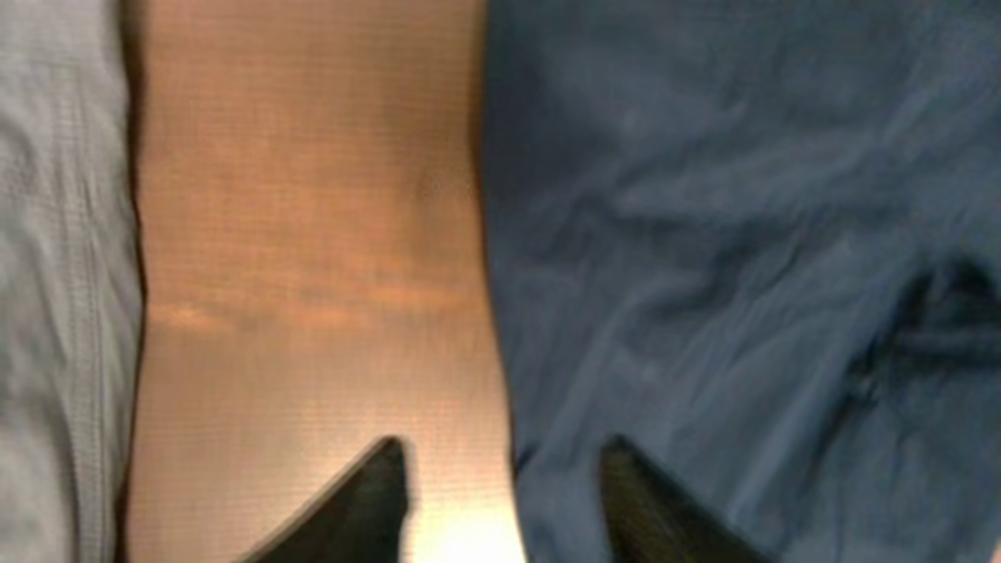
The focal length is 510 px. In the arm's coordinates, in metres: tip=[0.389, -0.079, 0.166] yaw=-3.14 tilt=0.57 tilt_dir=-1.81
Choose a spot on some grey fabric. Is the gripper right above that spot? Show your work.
Grey fabric: pixel (71, 299)
Going straight down, the gripper lands at: (451, 375)
Error right in the image ≈ -0.171 m
Error up in the image ≈ 0.035 m
Image right, in the arm's axes = (cos(yaw), sin(yaw)) = (cos(-3.14), sin(-3.14)) = (-1.000, -0.002)
Image up, in the arm's axes = (-sin(yaw), cos(yaw)) = (0.002, -1.000)
Move = error right × image right + error up × image up = -0.171 × (-1.000, -0.002) + 0.035 × (0.002, -1.000) = (0.171, -0.035) m
Goal = tip + move = (0.389, -0.079) + (0.171, -0.035) = (0.560, -0.114) m
Length of the move = √(0.171² + (-0.035)²) = 0.175 m
Lined up (within 0.02 m)? 0.175 ≥ 0.02, so no
